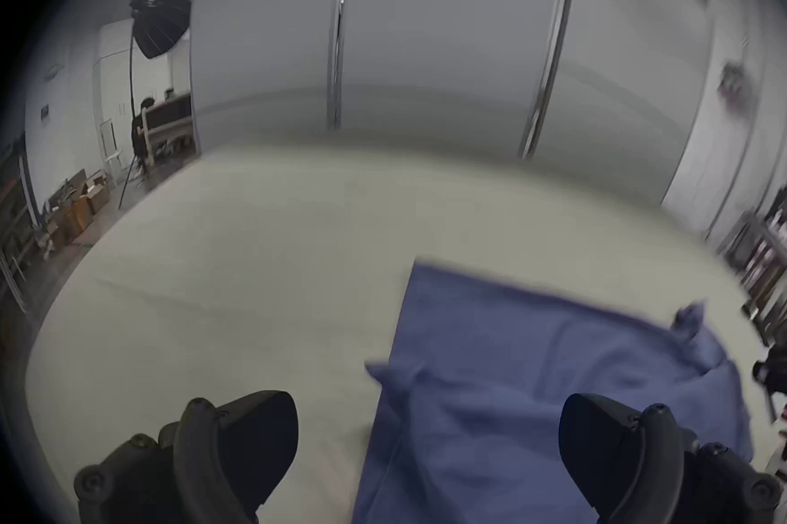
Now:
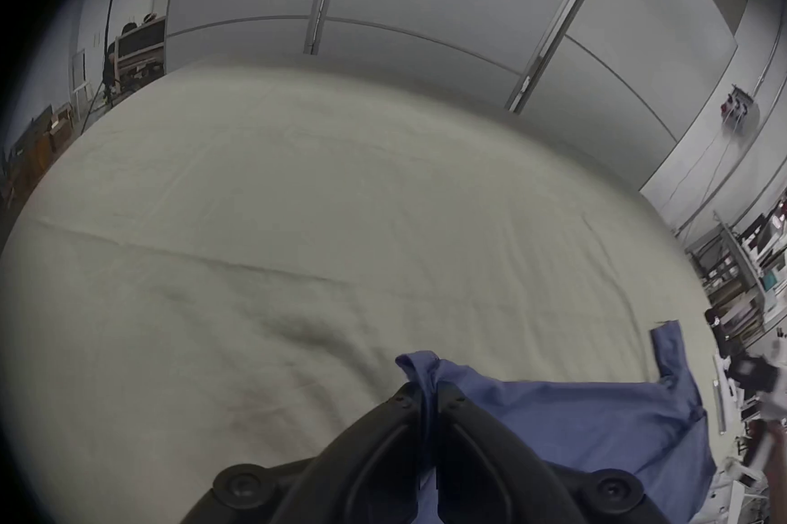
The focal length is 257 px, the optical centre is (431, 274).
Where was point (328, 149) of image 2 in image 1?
[374, 219]
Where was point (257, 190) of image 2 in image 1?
[322, 257]
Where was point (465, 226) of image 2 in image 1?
[496, 268]
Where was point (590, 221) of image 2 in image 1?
[611, 244]
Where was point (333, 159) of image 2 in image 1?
[379, 227]
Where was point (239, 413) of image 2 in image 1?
[325, 424]
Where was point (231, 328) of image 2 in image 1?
[316, 361]
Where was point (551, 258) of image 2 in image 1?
[575, 284]
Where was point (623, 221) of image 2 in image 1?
[644, 236]
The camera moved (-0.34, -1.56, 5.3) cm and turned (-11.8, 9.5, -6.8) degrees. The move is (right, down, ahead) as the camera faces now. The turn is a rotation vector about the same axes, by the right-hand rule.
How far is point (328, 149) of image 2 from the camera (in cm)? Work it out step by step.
In image 1: (374, 219)
Lens distortion: too large to triangulate
Depth ≈ 26.9 cm
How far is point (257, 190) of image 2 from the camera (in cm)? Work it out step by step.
In image 1: (322, 257)
Lens distortion: too large to triangulate
Depth ≈ 20.2 cm
